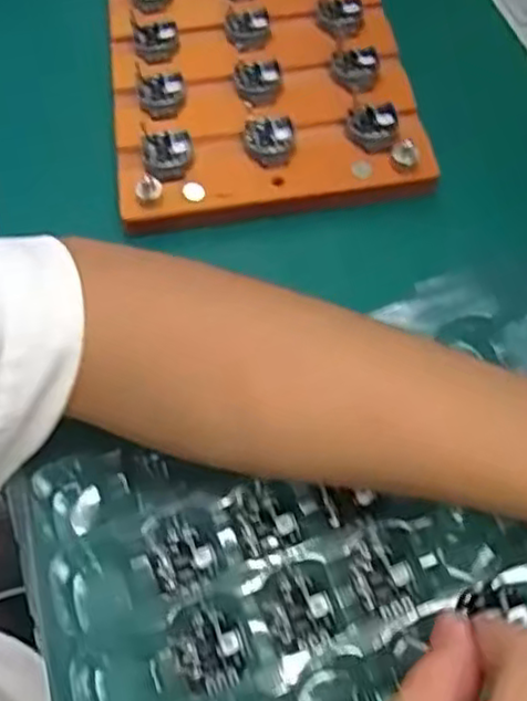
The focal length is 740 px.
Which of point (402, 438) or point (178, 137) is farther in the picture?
point (178, 137)

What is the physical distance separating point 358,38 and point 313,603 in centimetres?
27.6

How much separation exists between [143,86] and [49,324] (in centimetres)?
19.2

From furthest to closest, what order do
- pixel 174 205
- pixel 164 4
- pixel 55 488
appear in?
pixel 164 4, pixel 174 205, pixel 55 488

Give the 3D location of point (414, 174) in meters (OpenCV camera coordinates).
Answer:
(0.071, -0.083, 0.343)

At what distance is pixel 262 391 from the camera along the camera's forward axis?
23.1 cm

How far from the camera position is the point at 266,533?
29.0cm

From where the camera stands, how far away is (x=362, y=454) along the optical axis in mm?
232

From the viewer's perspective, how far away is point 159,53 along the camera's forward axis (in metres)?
0.380

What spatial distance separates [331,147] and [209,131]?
0.061 meters

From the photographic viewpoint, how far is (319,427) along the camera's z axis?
23.0 centimetres

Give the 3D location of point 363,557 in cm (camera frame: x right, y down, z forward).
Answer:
(3.6, 7.5, 28.3)

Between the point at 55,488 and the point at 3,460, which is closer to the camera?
the point at 3,460

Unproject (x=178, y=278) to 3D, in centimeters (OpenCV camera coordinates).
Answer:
(-2.9, -2.5, 25.0)

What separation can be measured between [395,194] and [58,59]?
580mm

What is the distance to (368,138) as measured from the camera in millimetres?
350

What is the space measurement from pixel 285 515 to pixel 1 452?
0.352ft

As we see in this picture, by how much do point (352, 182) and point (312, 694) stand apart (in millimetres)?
212

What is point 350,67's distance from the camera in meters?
0.370

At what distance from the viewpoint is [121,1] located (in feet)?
1.310

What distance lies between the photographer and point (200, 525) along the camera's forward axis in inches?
11.40

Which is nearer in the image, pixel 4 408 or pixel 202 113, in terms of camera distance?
pixel 4 408

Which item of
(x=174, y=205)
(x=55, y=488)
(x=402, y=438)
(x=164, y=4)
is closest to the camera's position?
(x=402, y=438)
